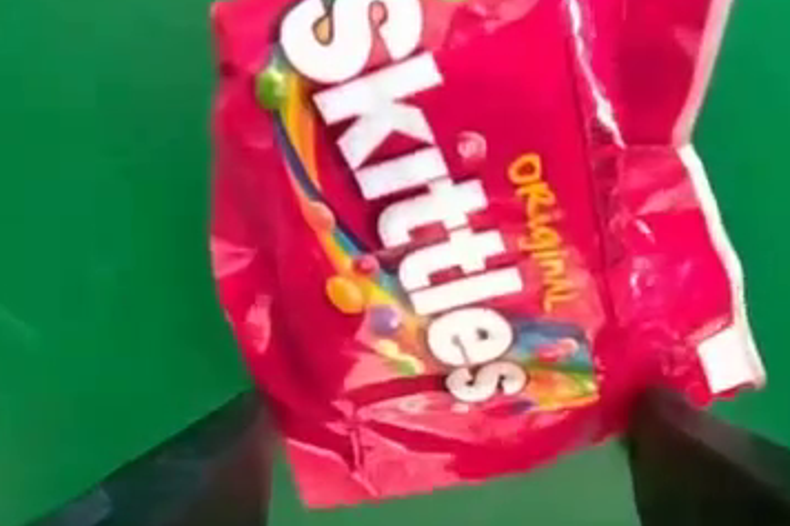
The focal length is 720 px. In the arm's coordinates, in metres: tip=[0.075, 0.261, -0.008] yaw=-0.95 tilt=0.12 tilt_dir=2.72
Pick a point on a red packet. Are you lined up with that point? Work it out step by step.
Red packet: pixel (475, 263)
Going straight down, the gripper lands at: (462, 422)
Offset right in the image ≈ 0.000 m
Offset up in the image ≈ 0.033 m
Image right, in the arm's axes = (cos(yaw), sin(yaw)) = (cos(-0.95), sin(-0.95)) = (0.582, -0.813)
Image up, in the arm's axes = (-sin(yaw), cos(yaw)) = (0.813, 0.582)
Move = offset right × image right + offset up × image up = 0.000 × (0.582, -0.813) + 0.033 × (0.813, 0.582) = (0.027, 0.019) m
Goal = tip + move = (0.075, 0.261) + (0.027, 0.019) = (0.102, 0.280) m
Distance to move = √(0.027² + 0.019²) = 0.033 m
Lined up (within 0.02 m)? 0.033 ≥ 0.02, so no
